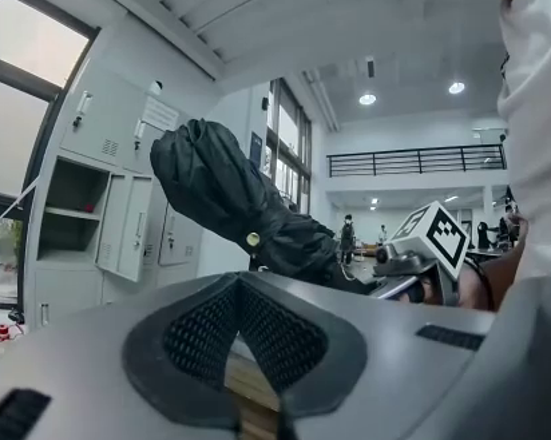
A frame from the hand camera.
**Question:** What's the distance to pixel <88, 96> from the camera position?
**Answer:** 20.8 inches

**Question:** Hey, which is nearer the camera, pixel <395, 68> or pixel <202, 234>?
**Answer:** pixel <202, 234>

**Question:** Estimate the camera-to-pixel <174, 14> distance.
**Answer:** 42.2 inches

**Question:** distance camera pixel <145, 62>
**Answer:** 42.3 inches

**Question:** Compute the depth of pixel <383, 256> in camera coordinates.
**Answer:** 10.5 inches

